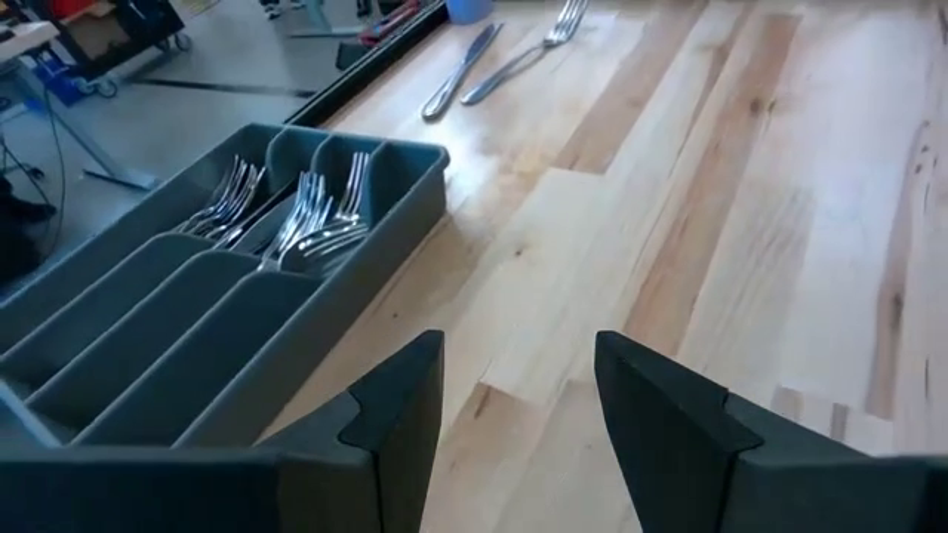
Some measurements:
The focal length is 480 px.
gap fingertips the utensil handle at pixel (x=485, y=88):
41.8 centimeters
offset to the compartmented tray at pixel (x=175, y=370), gripper frame:
left: 17.6 centimeters, down: 8.5 centimeters and forward: 12.9 centimeters
the silverware at pixel (x=436, y=105) offset from gripper (L/R):
left: 5.3 centimeters
hand-cam up/down offset from the tool axis to the silverware at pixel (x=436, y=105):
up: 4.6 centimeters
the silverware at pixel (x=436, y=105) axial distance ahead of gripper:
40.6 centimeters
